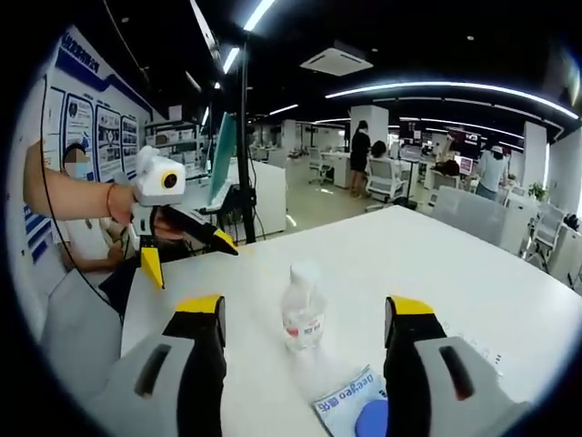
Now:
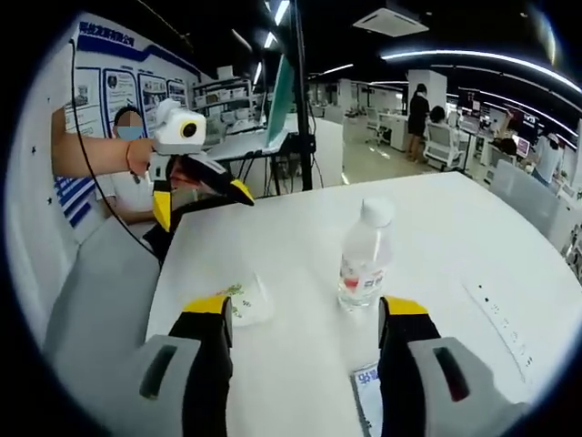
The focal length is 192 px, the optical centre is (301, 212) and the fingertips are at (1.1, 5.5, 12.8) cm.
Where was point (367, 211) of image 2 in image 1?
[295, 277]
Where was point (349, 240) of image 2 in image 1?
[286, 296]
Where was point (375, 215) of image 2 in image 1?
[301, 280]
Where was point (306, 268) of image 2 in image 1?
[255, 317]
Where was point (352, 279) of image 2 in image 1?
[292, 329]
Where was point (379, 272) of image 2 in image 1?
[315, 321]
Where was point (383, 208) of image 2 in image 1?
[308, 275]
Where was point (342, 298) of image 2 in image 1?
[289, 343]
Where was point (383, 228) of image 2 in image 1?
[310, 289]
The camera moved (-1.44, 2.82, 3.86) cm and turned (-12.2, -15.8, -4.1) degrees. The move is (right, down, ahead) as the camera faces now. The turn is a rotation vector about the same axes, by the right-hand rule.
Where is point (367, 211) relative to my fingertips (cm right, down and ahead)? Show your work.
Match in image 1: (295, 277)
Lens distortion: too large to triangulate
Depth by eye ~ 16.9 cm
Right of the camera ~ 6.1 cm
Down from the camera ~ -0.1 cm
Offset = (right, down, depth) - fingertips = (6.1, -0.1, 16.9) - (1.1, 5.5, 12.8) = (5.0, -5.6, 4.1) cm
Would closing now pinch that exact spot? no
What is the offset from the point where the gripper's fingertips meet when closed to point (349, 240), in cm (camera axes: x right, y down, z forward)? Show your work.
Match in image 1: (286, 296)
Lens distortion: too large to triangulate
Depth by eye ~ 20.1 cm
Right of the camera ~ 5.2 cm
Down from the camera ~ 3.1 cm
Offset = (right, down, depth) - fingertips = (5.2, 3.1, 20.1) - (1.1, 5.5, 12.8) = (4.1, -2.4, 7.3) cm
Would closing now pinch that exact spot? no
